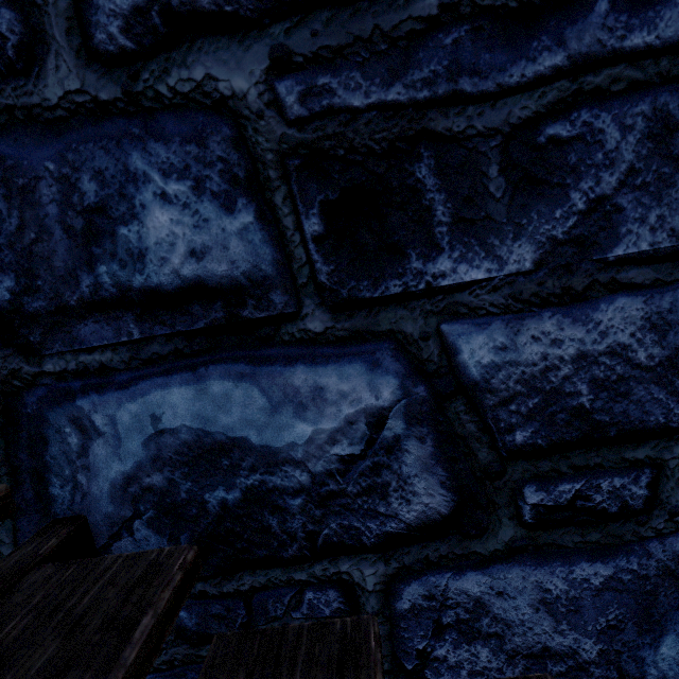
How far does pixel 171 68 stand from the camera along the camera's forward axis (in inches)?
28.7

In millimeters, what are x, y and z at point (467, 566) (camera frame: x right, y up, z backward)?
(337, -596, -894)

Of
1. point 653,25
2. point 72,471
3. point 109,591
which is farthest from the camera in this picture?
point 72,471

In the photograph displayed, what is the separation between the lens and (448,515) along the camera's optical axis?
0.87m

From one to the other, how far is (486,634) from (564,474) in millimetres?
501

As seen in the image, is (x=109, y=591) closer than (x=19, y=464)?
Yes

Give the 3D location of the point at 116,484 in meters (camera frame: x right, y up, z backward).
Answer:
(-0.58, -0.38, -0.89)

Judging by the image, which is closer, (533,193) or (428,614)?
(533,193)

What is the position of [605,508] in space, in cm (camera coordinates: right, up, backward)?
(67, -43, -86)

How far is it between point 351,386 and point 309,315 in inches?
7.9

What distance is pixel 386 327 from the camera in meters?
0.80

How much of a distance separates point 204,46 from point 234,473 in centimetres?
98

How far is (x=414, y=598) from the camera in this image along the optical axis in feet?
3.00

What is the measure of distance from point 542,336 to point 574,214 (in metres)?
0.28

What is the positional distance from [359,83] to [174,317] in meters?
0.66

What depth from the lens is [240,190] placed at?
2.50ft

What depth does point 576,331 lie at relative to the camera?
791 mm

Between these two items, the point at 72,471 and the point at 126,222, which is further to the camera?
the point at 72,471

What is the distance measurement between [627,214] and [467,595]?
1.02 metres

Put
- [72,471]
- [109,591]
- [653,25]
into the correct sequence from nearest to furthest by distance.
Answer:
[109,591] < [653,25] < [72,471]

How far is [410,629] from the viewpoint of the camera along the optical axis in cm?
93

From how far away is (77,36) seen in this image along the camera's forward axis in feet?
2.37

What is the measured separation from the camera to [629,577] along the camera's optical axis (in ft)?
2.91
